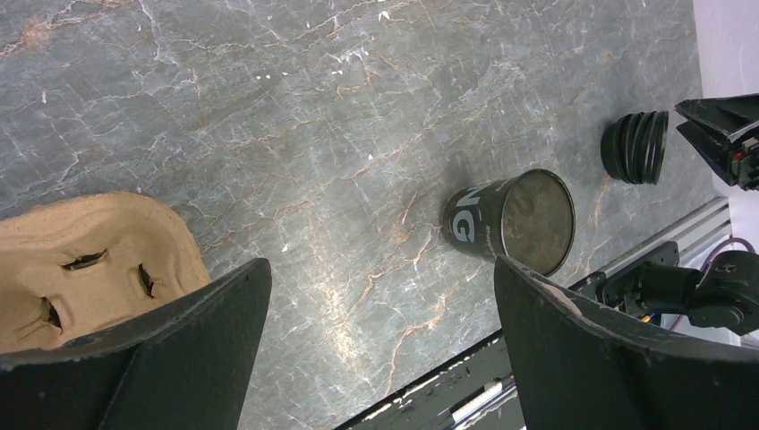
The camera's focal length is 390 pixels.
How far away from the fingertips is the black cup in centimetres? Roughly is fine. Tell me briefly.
My estimate: 17 centimetres.
